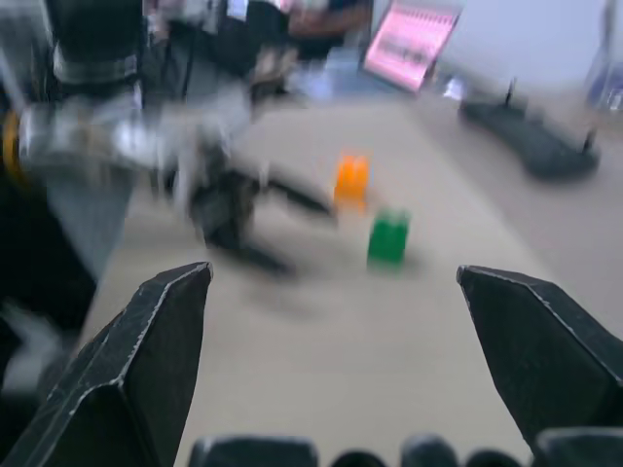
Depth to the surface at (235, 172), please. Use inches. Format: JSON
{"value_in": 12.5}
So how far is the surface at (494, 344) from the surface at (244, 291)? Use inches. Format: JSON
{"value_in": 9.6}
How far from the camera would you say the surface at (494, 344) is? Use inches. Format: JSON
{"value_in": 3.4}
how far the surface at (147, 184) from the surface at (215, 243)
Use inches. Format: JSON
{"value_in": 3.3}
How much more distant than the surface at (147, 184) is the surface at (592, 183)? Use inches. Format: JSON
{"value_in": 5.3}
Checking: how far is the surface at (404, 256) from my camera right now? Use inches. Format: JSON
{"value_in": 13.8}
